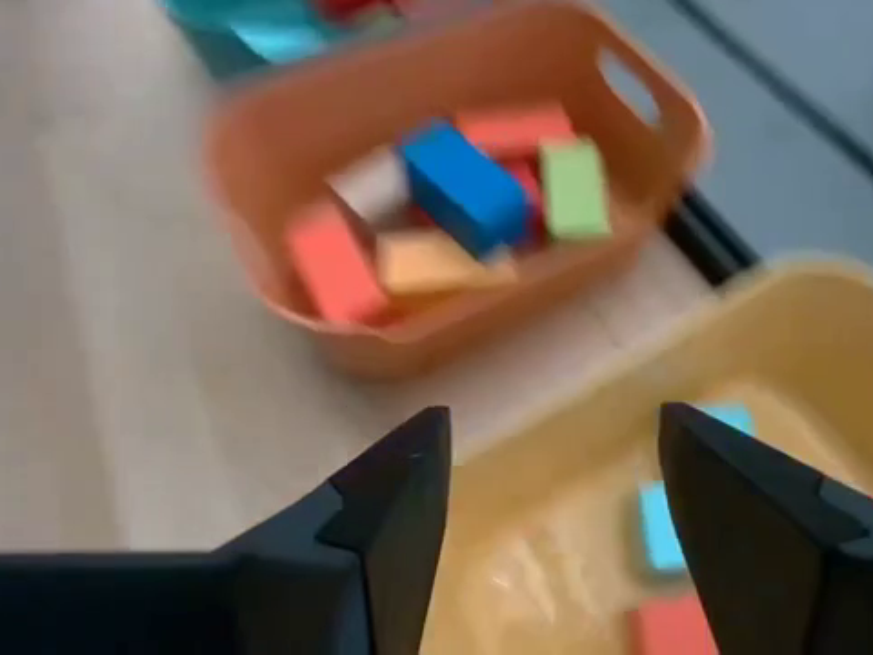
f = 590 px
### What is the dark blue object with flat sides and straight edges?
A blue block

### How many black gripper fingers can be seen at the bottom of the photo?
There are two black gripper fingers.

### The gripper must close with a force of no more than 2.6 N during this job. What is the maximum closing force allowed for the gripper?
2.6 N

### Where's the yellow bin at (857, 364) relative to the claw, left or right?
That's right.

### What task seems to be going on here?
Sorting coloured blocks into bins

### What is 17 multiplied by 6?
17 multiplied by 6 is 102.

